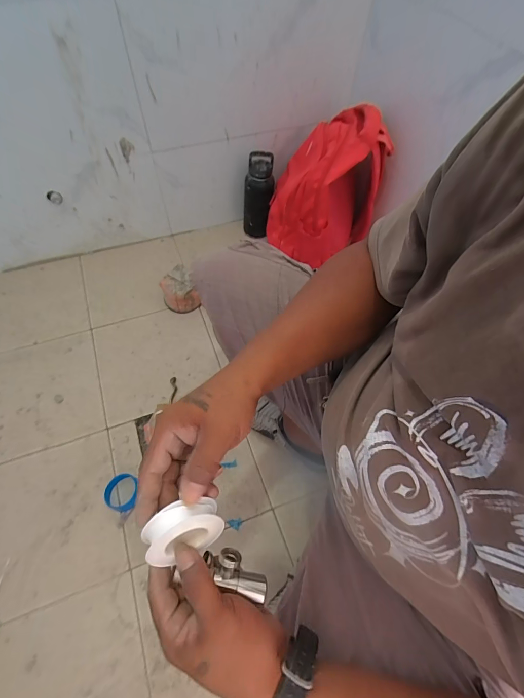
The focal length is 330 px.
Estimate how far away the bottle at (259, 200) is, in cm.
102.0
